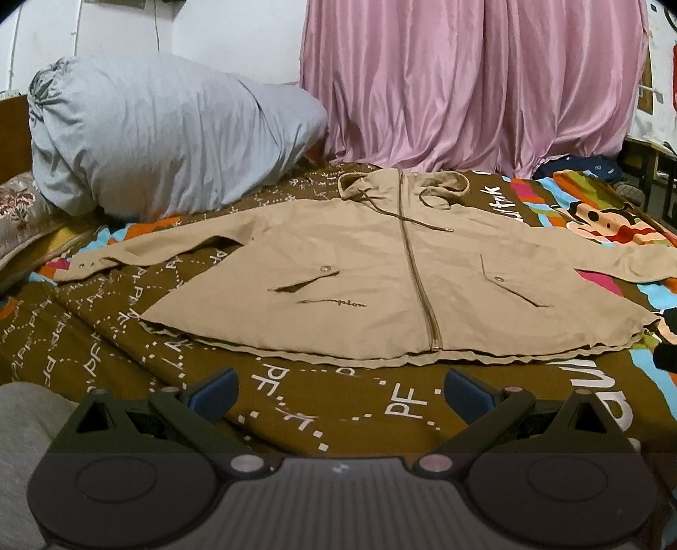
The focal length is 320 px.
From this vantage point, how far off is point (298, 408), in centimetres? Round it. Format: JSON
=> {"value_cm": 21}
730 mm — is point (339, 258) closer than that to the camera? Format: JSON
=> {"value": true}
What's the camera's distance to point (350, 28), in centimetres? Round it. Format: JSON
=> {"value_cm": 120}
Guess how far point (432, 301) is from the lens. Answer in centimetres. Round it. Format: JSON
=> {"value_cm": 35}
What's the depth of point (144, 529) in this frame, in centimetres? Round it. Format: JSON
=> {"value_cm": 3}
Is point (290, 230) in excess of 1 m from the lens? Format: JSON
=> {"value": false}
